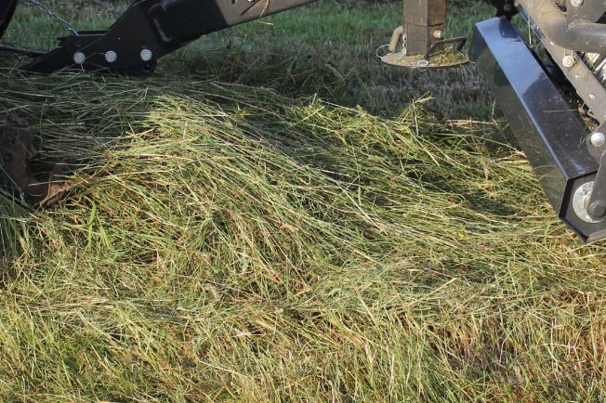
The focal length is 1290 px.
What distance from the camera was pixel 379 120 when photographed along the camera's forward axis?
4.00 meters

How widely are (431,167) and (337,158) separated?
0.32 meters

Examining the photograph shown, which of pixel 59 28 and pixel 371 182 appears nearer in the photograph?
pixel 371 182

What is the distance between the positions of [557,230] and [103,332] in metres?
1.26

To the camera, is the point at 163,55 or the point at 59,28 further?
the point at 59,28

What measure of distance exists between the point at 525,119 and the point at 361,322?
78cm

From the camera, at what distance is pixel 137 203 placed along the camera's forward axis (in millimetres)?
3323

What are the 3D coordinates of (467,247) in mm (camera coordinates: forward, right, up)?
(3393, 433, -121)

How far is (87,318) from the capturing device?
305 cm

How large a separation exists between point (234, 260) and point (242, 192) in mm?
198

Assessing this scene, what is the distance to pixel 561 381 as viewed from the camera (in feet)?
9.61

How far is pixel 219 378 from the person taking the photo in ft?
9.53

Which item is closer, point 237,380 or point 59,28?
point 237,380

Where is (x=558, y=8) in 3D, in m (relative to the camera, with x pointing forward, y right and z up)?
(3.07, 0.62, 0.47)

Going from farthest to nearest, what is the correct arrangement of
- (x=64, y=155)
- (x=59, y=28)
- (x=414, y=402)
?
(x=59, y=28), (x=64, y=155), (x=414, y=402)

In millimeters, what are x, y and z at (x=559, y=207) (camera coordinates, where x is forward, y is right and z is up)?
(3181, 637, -15)

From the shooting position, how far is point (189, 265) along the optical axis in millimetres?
3244

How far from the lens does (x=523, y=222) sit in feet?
11.6

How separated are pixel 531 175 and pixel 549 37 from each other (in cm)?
92

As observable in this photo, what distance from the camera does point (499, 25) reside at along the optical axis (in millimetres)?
4147

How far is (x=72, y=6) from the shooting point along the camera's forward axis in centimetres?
595

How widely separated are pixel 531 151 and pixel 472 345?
0.63 m

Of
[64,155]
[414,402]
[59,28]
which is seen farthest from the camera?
[59,28]
